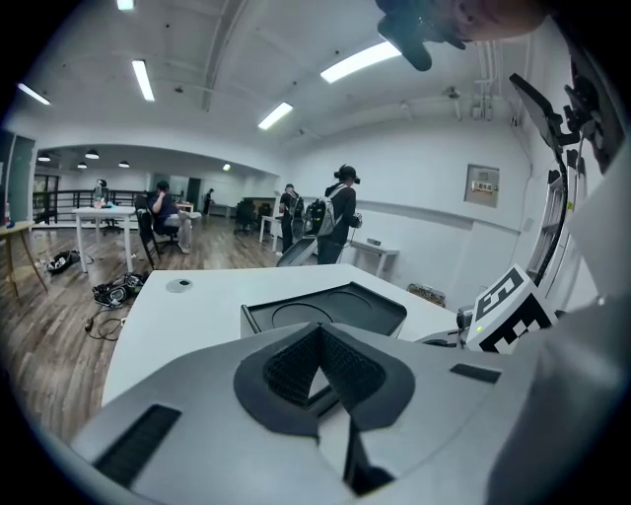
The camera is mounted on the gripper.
Tell me the distance between the spot at pixel (242,178) and the tray near (325,311). (Unit: centimeters) Roughly is fine. Write numbers in words.
five hundred seventy-eight centimetres

Tell me the distance between the spot at pixel (414,145) and the spot at pixel (269,165). (Unit: centimeters) Roughly is fine. Write numbers in words.
three hundred seventy-eight centimetres

Tell me the distance between the spot at pixel (379,168) and the spot at pixel (319,112). (Unit: centimeters) Roughly is fine. Write numbers in words.
one hundred seventy-seven centimetres

Tell me the distance between the spot at pixel (233,337) and the spot at pixel (301,126). (Unit: centimeters) Roughly is fine. Write numbers in words.
four hundred twenty-four centimetres

Which of the spot at pixel (414,145) and the spot at pixel (233,337) is at the greater distance from the camera?
the spot at pixel (414,145)

Between the spot at pixel (301,126) and the tray near (325,311), which is at greater depth?
the spot at pixel (301,126)

Report the depth value at the spot at pixel (269,165). (Unit: centimeters) Roughly is fine. Write numbers in words.
four hundred centimetres

For this image, is the spot at pixel (319,112) less than 200 centimetres away from the camera? True or false?
false

